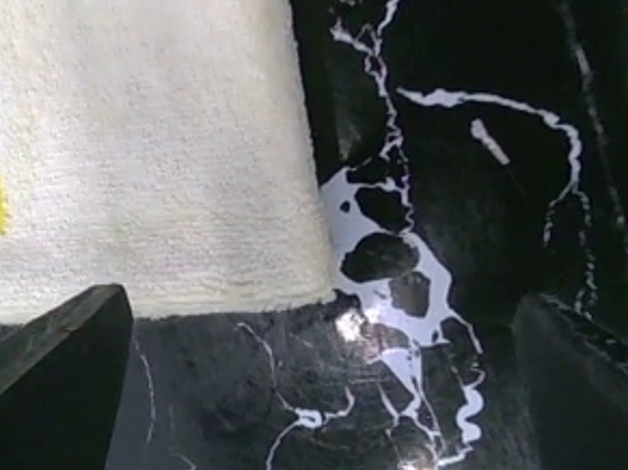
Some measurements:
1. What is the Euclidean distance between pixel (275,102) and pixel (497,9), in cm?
Approx. 4.9 centimetres.
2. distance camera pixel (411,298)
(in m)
Approx. 0.188 metres.
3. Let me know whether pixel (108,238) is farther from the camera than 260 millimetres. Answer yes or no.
No.
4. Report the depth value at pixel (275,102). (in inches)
Approx. 6.9 inches.
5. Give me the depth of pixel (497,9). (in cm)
Approx. 16.9 centimetres.
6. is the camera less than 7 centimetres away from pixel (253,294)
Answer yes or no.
No.
